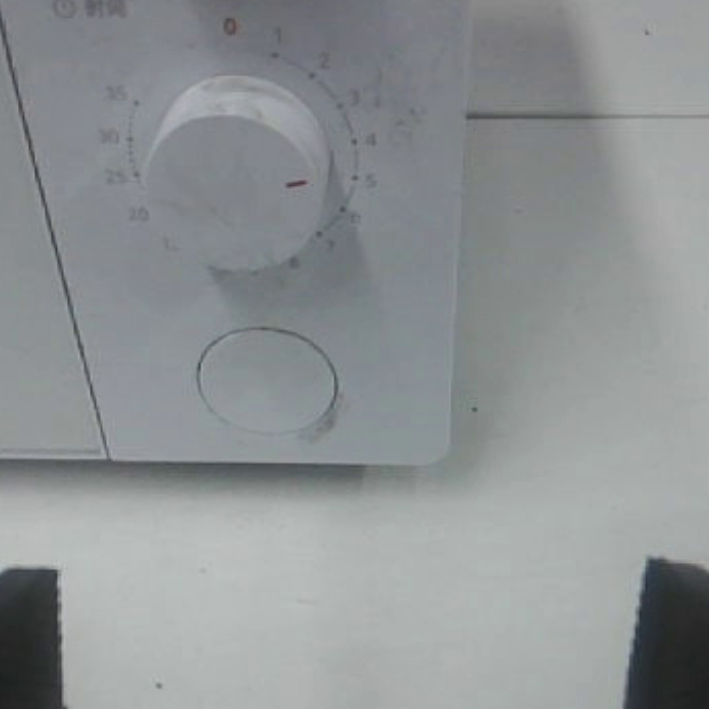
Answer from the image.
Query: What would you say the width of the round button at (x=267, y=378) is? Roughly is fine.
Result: 35 mm
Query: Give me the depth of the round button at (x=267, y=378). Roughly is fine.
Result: 256 mm
